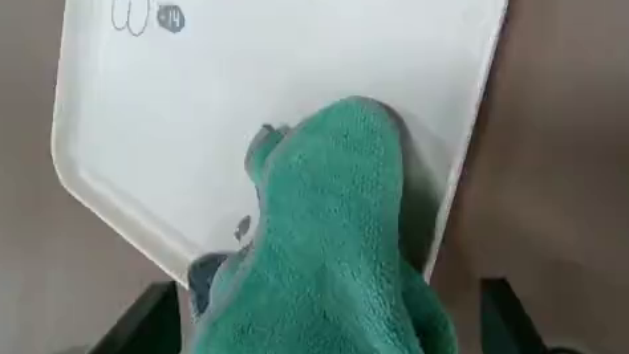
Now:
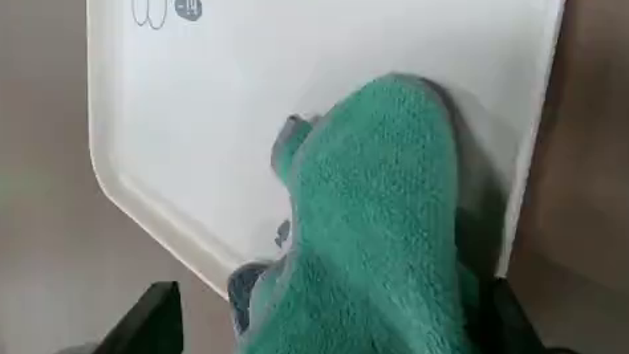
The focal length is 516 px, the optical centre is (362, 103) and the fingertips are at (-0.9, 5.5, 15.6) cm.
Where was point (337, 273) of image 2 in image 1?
[297, 256]
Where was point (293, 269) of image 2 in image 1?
[257, 254]
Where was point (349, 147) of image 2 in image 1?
[316, 154]
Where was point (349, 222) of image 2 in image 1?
[313, 213]
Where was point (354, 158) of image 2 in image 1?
[320, 162]
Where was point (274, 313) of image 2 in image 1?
[236, 293]
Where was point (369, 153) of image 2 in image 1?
[333, 159]
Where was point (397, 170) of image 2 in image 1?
[356, 173]
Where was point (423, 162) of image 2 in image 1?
[378, 169]
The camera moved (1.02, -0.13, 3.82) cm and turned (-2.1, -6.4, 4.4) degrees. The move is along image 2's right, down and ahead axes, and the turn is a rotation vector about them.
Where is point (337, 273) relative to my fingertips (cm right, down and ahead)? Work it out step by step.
Same point in image 1: (297, 256)
Lens distortion: small
Corrected for the turn = (297, 256) rotated by (2.1, 6.4, -4.4) degrees = (366, 237)
Disparity in y = 237 - 273 = -36 px
Pixels from centre = 237 - 103 = 134 px
Depth = (focal length * move down - pixels from centre * move ahead) / disparity = (516 * (-0.13) - 134 * 3.82) / (-36) = (-67.08 - 511.88) / (-36) = -578.96 / (-36) = 16.1 cm
Right of the camera = (x - centre x) * depth / focal length = (337 - 362) * 16.1 / 516 = -0.8 cm
Down from the camera = (y - centre y) * depth / focal length = (273 - 103) * 16.1 / 516 = 5.3 cm
From the fingertips = (right, down, depth) - fingertips = (-0.8, 5.3, 16.1) - (-0.9, 5.5, 15.6) = (0.1, -0.2, 0.5) cm
Would the fingertips close on that exact spot? maybe
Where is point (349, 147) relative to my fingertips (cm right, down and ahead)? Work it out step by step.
Same point in image 1: (316, 154)
Lens distortion: small
Corrected for the turn = (316, 154) rotated by (2.1, 6.4, -4.4) degrees = (377, 136)
Disparity in x = 377 - 349 = 28 px
Pixels from centre = 377 - 362 = 15 px
Depth = (focal length * move right - pixels from centre * move ahead) / disparity = (516 * 1.02 - 15 * 3.82) / 28 = (526.32 - 57.3) / 28 = 469.02 / 28 = 16.8 cm
Right of the camera = (x - centre x) * depth / focal length = (349 - 362) * 16.8 / 516 = -0.4 cm
Down from the camera = (y - centre y) * depth / focal length = (147 - 103) * 16.8 / 516 = 1.4 cm
From the fingertips = (right, down, depth) - fingertips = (-0.4, 1.4, 16.8) - (-0.9, 5.5, 15.6) = (0.5, -4.1, 1.2) cm
Would the fingertips close on that exact spot? no
